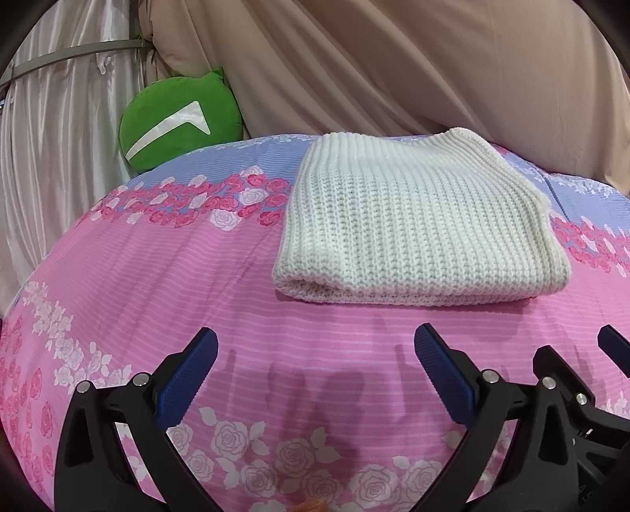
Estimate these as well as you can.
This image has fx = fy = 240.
What's the z-distance of the beige drape at (394, 67) from the camera? I need it in cm. A rough figure will do. Answer in JSON. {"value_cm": 41}
Distance of the pink floral bedsheet at (158, 284) relative to the white knitted garment at (417, 225)? I need it in cm. A rough figure will do. Answer in JSON. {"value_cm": 22}
Which of the round green cushion at (177, 122) and the pink floral bedsheet at (158, 284) is the camera farther from? Answer in JSON. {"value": "round green cushion"}
What's the distance from my viewpoint to the white knitted garment at (417, 225)? I need it in cm. A rough figure will do. Answer in JSON. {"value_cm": 15}
In terms of distance to the camera, which is greater: the surface at (363, 218) or the surface at (351, 381)? Answer in JSON. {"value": "surface at (363, 218)"}
